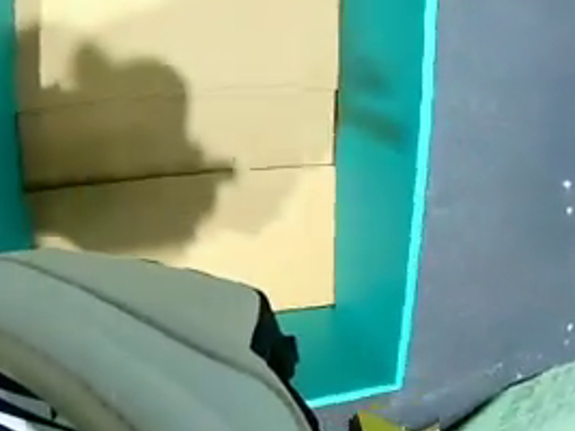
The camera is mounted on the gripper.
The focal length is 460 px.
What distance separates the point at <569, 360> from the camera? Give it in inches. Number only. 68.2
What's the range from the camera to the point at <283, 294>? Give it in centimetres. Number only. 43.5
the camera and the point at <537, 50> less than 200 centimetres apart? yes
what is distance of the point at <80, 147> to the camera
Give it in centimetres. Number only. 35.3
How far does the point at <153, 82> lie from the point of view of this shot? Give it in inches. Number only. 13.8
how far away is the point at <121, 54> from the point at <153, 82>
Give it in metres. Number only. 0.037
